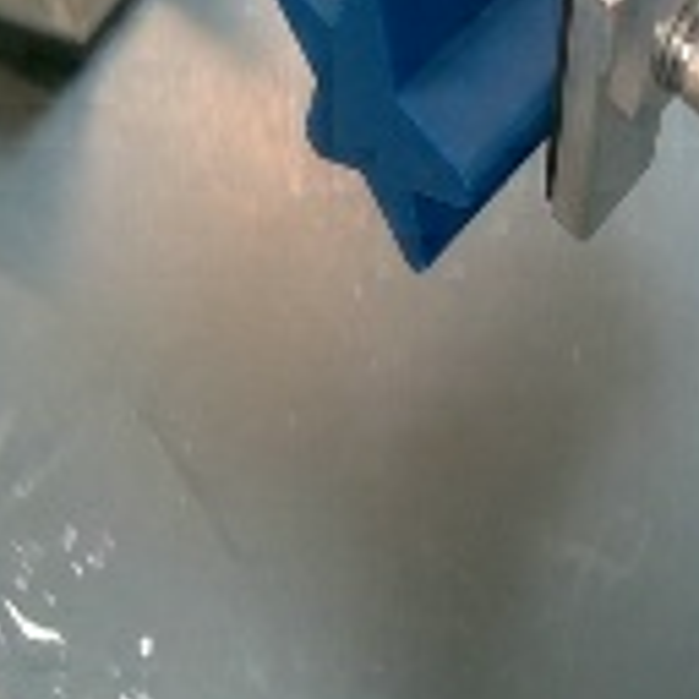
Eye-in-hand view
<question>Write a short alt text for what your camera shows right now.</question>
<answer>A blue angular part and a grey metal piece hang over a smooth, greyish surface with bright reflections.</answer>
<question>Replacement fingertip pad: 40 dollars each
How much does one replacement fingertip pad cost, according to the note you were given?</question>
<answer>40 dollars</answer>
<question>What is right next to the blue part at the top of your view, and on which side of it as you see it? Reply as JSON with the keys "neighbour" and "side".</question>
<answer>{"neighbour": "grey metallic piece", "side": "right"}</answer>
<question>distance from camera to the spot at (x=450, y=674)? Roughly is fine.</question>
<answer>189 mm</answer>
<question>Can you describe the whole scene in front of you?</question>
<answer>Most of my view is a smooth, slightly shiny greyish surface, with a warm glow towards the upper left and small bright glints at the lower left. A blue angular part and a grey metallic piece come in from the top, and I don't see any loose objects lying on the surface.</answer>
